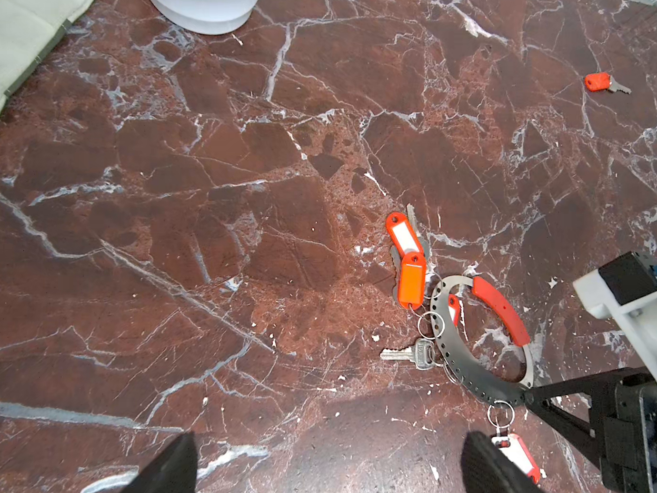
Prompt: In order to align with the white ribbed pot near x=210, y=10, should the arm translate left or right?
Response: For the white ribbed pot near x=210, y=10, it's left.

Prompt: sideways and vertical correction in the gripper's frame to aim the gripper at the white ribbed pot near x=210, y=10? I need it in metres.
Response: It's 0.089 metres left and 0.144 metres up in the gripper's frame.

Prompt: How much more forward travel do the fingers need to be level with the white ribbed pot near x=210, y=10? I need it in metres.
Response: 0.244 metres forward.

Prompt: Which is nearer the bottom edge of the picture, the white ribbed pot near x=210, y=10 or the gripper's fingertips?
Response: The gripper's fingertips are closer to the bottom edge than the white ribbed pot near x=210, y=10.

